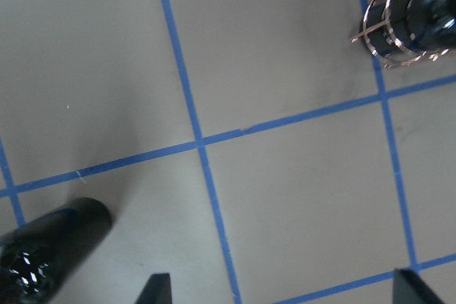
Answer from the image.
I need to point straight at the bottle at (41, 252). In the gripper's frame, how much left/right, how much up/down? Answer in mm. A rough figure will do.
left 194mm, then down 48mm

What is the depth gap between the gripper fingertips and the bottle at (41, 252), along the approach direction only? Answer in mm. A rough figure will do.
148mm

